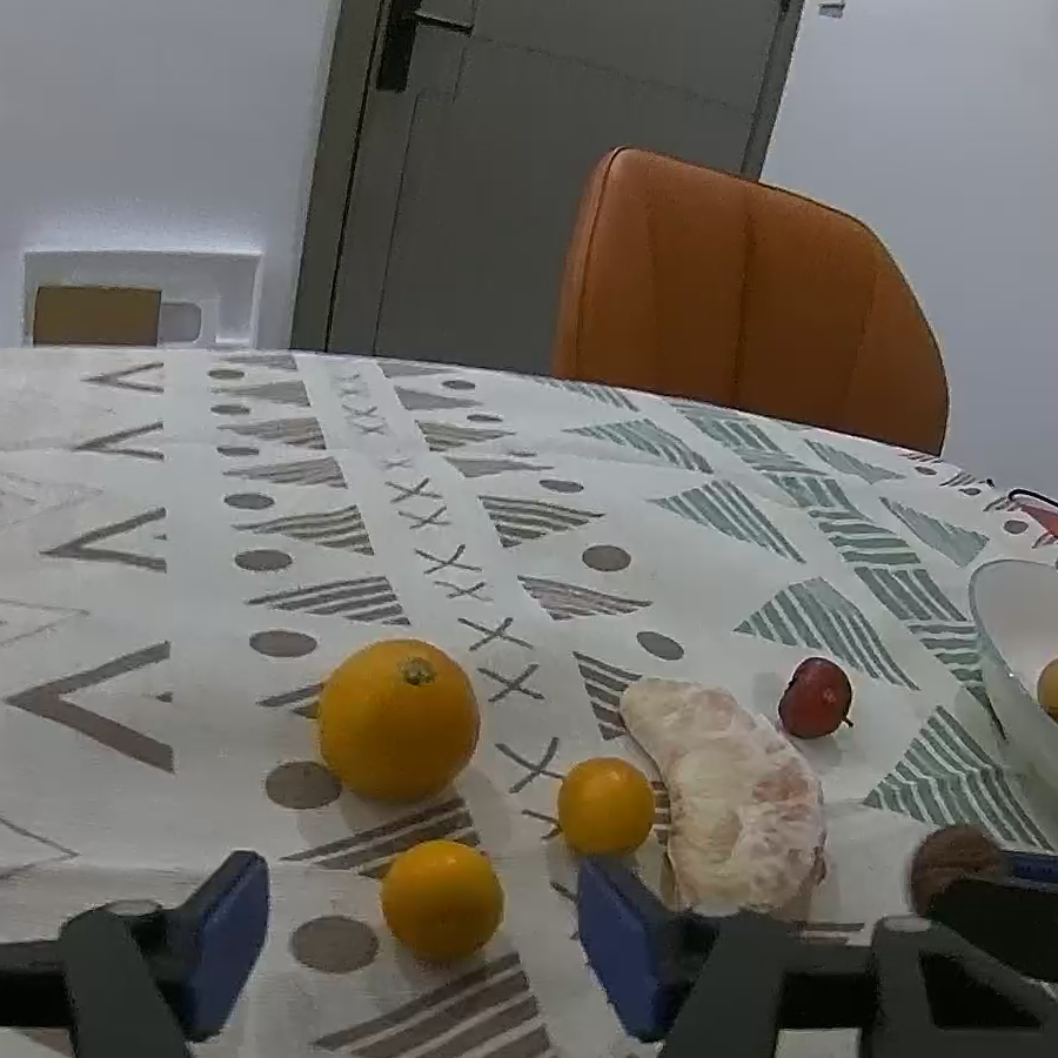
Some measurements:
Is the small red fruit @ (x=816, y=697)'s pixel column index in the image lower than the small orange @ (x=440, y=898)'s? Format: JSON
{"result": "no"}

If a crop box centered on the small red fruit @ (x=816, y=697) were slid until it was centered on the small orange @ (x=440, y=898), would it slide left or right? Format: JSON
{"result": "left"}

